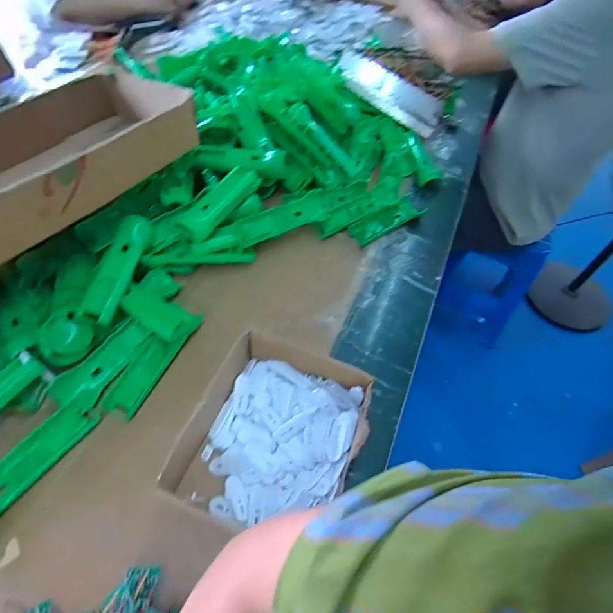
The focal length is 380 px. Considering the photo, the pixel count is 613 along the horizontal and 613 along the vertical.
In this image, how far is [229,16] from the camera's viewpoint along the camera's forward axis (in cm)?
112.6

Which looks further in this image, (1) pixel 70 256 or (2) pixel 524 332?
(2) pixel 524 332

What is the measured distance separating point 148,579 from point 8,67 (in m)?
1.77

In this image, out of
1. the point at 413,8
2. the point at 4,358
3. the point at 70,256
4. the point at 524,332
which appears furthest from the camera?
the point at 524,332

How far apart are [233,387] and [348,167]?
18.00 inches

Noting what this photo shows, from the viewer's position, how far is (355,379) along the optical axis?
463 mm

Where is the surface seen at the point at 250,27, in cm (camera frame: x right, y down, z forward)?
(-15.0, -77.4, 110.1)

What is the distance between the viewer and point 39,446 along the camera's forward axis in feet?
1.46

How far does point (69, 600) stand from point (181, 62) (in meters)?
0.86

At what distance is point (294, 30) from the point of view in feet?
3.59

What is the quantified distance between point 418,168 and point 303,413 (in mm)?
568

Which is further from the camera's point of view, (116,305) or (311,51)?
(311,51)

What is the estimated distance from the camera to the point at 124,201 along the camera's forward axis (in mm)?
589

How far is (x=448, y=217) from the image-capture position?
73.5cm

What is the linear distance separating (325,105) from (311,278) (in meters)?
0.38

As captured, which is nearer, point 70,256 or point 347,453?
point 347,453

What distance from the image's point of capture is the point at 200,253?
589 millimetres

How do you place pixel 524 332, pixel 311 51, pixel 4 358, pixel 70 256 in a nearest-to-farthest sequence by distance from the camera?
pixel 4 358
pixel 70 256
pixel 311 51
pixel 524 332

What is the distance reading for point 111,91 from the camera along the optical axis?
2.107ft

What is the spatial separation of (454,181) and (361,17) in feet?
2.58

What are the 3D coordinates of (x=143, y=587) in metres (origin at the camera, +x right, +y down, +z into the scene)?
(-0.153, 0.267, 0.360)

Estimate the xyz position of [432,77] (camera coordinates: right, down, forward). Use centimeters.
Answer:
(32.0, -57.0, 95.0)

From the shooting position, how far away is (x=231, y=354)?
476mm
